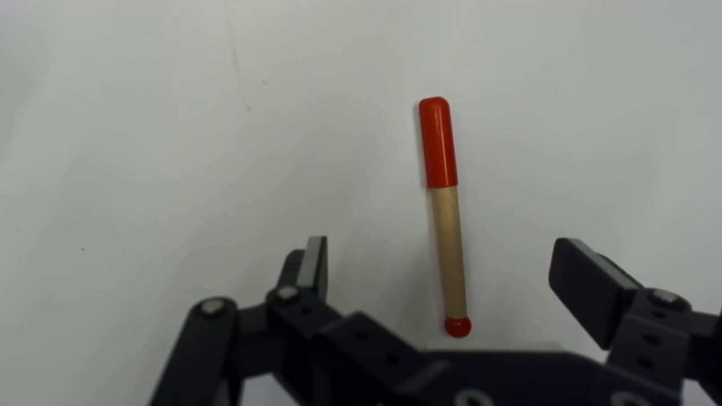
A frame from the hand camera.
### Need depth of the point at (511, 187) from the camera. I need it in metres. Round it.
The depth is 0.24 m.

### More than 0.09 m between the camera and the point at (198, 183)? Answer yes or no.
yes

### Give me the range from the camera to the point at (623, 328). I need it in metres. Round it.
0.10 m.

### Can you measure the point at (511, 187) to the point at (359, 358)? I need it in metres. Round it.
Somewhere around 0.18 m.

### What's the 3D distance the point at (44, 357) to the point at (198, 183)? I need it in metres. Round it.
About 0.12 m apart.

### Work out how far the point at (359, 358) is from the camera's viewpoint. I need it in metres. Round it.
Estimated at 0.09 m.

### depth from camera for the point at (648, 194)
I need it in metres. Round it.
Roughly 0.24 m.

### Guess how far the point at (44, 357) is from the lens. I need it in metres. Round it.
Somewhere near 0.22 m.

